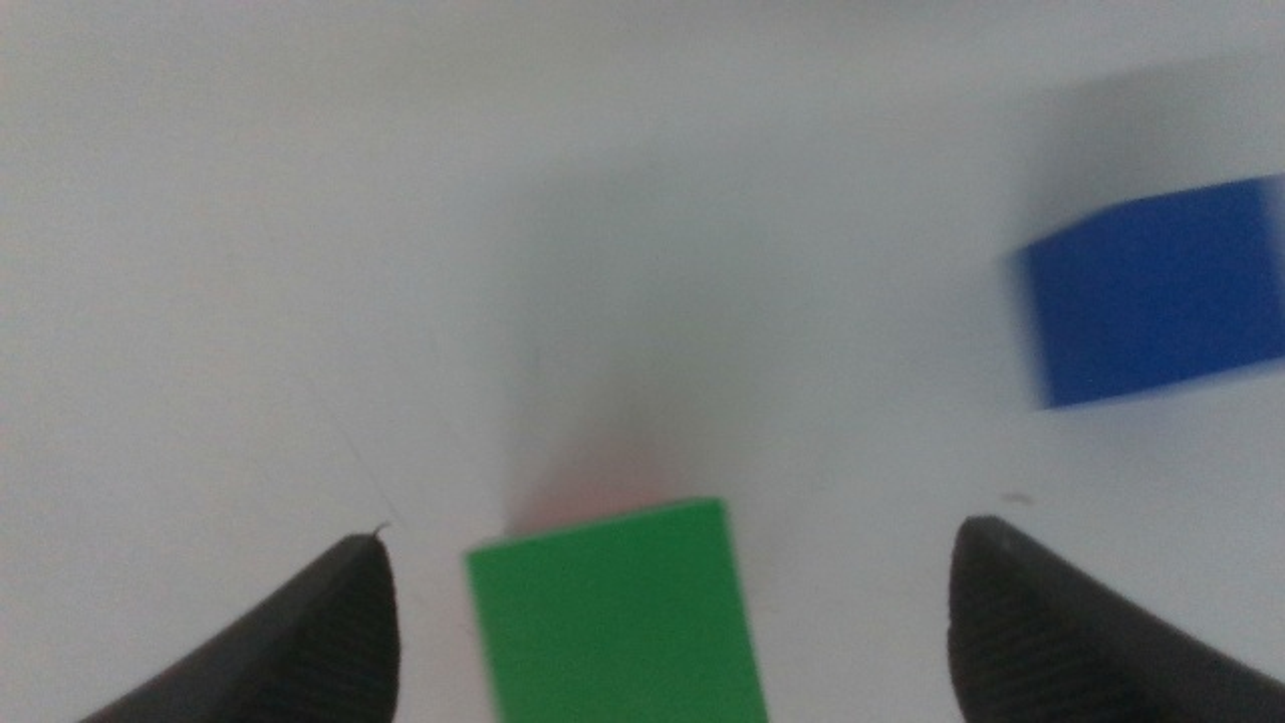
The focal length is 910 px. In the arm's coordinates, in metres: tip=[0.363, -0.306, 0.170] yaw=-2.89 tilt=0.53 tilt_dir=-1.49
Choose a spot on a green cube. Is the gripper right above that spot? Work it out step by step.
Green cube: pixel (609, 593)
Spot straight below the gripper: (640, 553)
Gap right in the image ≈ -0.007 m
Gap up in the image ≈ -0.007 m
Image right, in the arm's axes = (cos(yaw), sin(yaw)) = (cos(-2.89), sin(-2.89)) = (-0.969, -0.249)
Image up, in the arm's axes = (-sin(yaw), cos(yaw)) = (0.249, -0.969)
Move = gap right * image right + gap up * image up = -0.007 * (-0.969, -0.249) + (-0.007) * (0.249, -0.969) = (0.005, 0.009) m
Goal = tip + move = (0.363, -0.306) + (0.005, 0.009) = (0.368, -0.297) m
Length of the move = sqrt(0.005^2 + 0.009^2) = 0.010 m
Lined up (within 0.02 m)? 0.010 < 0.02, so yes
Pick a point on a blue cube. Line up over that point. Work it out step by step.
Blue cube: pixel (1153, 280)
Spot straight below the gripper: (640, 553)
Gap right in the image ≈ 0.139 m
Gap up in the image ≈ 0.061 m
Image right, in the arm's axes = (cos(yaw), sin(yaw)) = (cos(-2.89), sin(-2.89)) = (-0.969, -0.249)
Image up, in the arm's axes = (-sin(yaw), cos(yaw)) = (0.249, -0.969)
Move = gap right * image right + gap up * image up = 0.139 * (-0.969, -0.249) + 0.061 * (0.249, -0.969) = (-0.120, -0.094) m
Goal = tip + move = (0.363, -0.306) + (-0.120, -0.094) = (0.243, -0.400) m
Length of the move = sqrt((-0.120)^2 + (-0.094)^2) = 0.152 m
Lined up before the move (within 0.02 m)? 0.152 >= 0.02, so no
